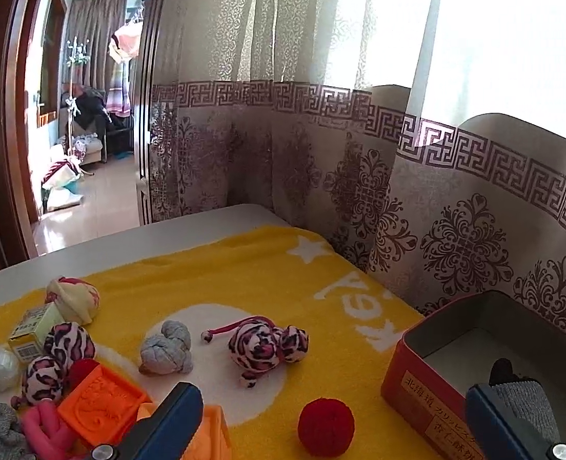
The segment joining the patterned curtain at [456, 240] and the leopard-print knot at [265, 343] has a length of 0.28m.
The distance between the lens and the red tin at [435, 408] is 0.17m.
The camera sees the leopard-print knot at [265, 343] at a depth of 0.23m.
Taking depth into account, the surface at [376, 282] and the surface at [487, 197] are 0.18m apart.
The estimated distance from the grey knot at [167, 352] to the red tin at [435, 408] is 0.21m.
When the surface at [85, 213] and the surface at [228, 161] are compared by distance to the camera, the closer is the surface at [228, 161].
